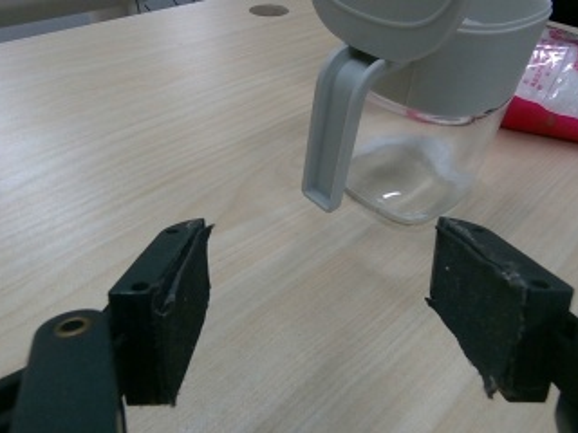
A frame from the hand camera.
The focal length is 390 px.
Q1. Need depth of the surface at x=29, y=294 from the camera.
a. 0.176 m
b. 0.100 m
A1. a.

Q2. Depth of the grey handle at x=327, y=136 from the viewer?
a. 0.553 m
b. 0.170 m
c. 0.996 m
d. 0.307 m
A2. b.

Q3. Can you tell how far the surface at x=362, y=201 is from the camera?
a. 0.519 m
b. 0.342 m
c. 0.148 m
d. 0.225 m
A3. d.

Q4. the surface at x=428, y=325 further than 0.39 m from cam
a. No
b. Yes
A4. a.

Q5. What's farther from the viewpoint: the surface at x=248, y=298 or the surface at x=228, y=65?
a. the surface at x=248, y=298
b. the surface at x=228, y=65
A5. b.

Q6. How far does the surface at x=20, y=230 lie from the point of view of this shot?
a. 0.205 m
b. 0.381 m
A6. a.

